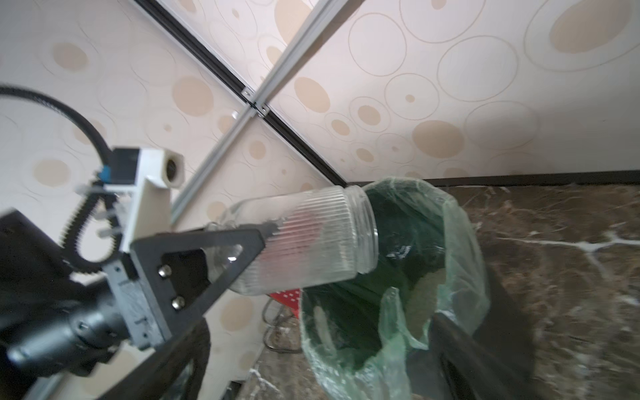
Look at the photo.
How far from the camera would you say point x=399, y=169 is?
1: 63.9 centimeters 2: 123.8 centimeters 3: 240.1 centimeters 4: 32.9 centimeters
1
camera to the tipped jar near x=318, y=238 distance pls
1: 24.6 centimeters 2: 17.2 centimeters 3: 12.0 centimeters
2
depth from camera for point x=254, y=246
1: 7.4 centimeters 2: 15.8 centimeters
2
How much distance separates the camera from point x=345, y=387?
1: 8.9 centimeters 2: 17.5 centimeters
2
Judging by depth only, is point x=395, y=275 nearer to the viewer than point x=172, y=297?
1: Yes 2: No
2
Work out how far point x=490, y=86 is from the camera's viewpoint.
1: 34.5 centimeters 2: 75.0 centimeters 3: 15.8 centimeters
1
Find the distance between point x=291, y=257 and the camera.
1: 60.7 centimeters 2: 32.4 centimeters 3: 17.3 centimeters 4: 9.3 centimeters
3
